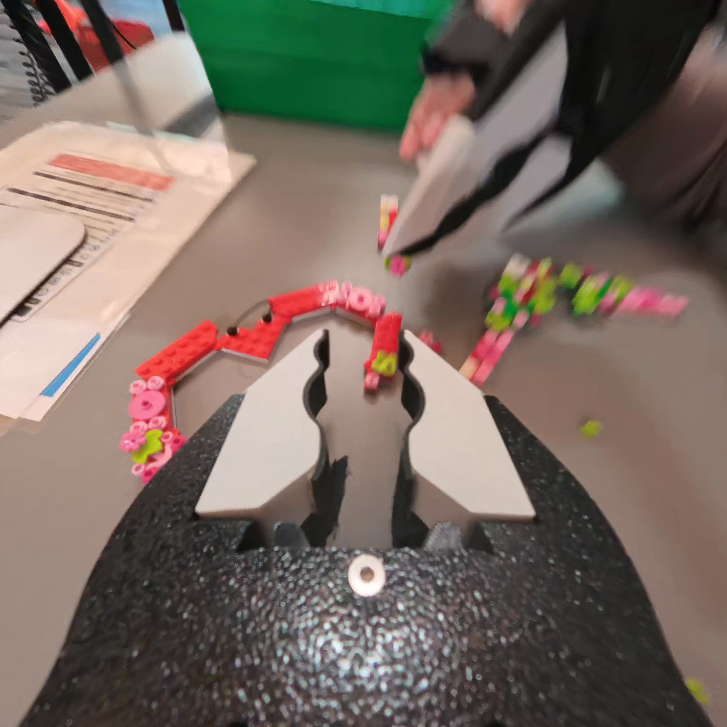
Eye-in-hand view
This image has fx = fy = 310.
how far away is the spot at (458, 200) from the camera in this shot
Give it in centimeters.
roughly 14.5 cm

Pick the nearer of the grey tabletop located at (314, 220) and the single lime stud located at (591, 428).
the single lime stud

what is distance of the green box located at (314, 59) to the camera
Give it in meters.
roughly 0.303 m

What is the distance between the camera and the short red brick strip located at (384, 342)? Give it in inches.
roughly 7.4 in

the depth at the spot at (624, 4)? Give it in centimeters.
roughly 11.1 cm

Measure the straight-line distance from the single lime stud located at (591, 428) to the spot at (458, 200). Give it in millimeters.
roughly 146 mm

